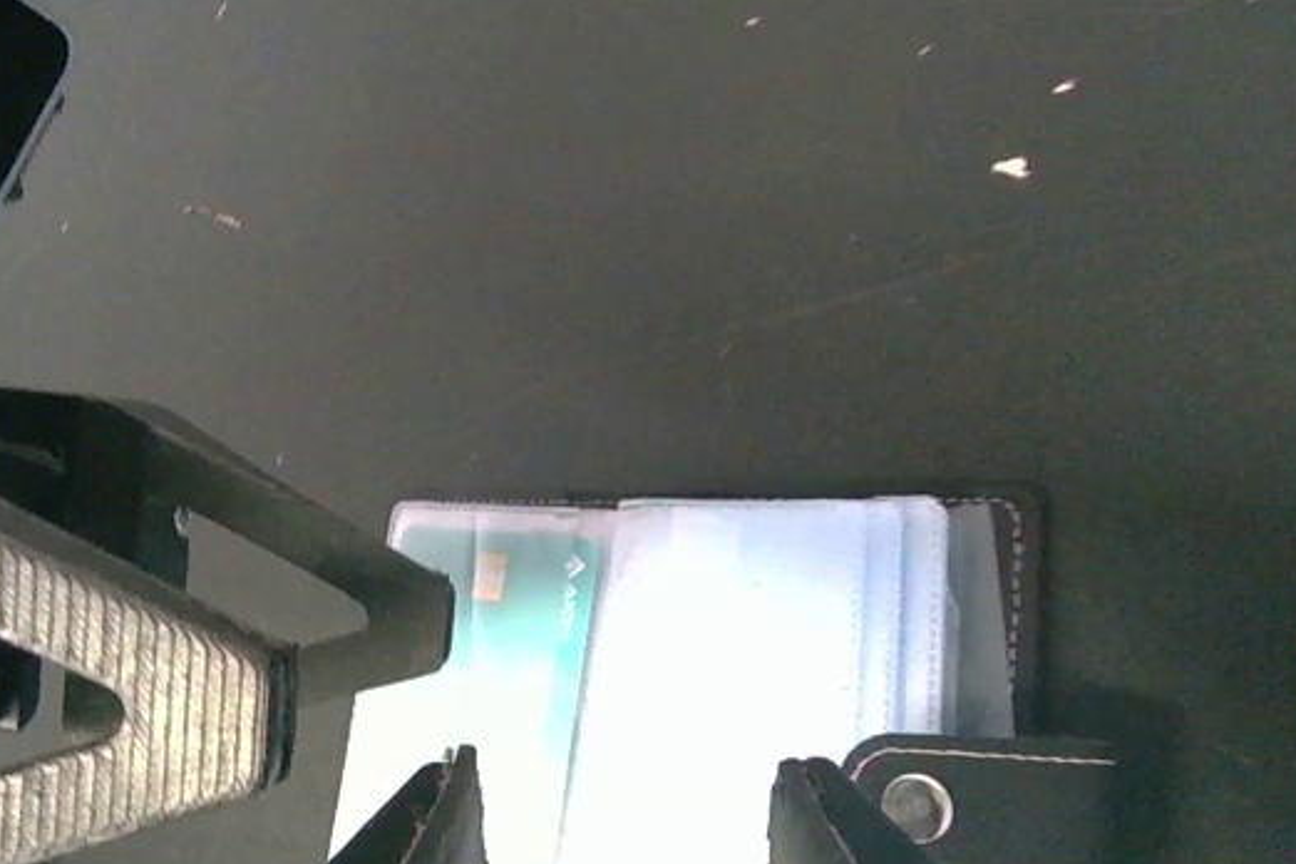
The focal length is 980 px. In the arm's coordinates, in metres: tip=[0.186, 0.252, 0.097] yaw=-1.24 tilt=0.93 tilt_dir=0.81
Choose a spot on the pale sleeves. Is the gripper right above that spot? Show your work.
Pale sleeves: pixel (808, 649)
Going straight down, the gripper lands at: (899, 814)
Gap right in the picture ≈ -0.010 m
Gap up in the picture ≈ 0.028 m
Picture right, in the arm's axes = (cos(yaw), sin(yaw)) = (cos(-1.24), sin(-1.24)) = (0.325, -0.946)
Picture up, in the arm's axes = (-sin(yaw), cos(yaw)) = (0.946, 0.325)
Move = gap right × picture right + gap up × picture up = -0.010 × (0.325, -0.946) + 0.028 × (0.946, 0.325) = (0.023, 0.019) m
New position = tip + move = (0.186, 0.252) + (0.023, 0.019) = (0.209, 0.271) m
Length of the move = √(0.023² + 0.019²) = 0.030 m
Lined up (within 0.02 m)? 0.030 ≥ 0.02, so no
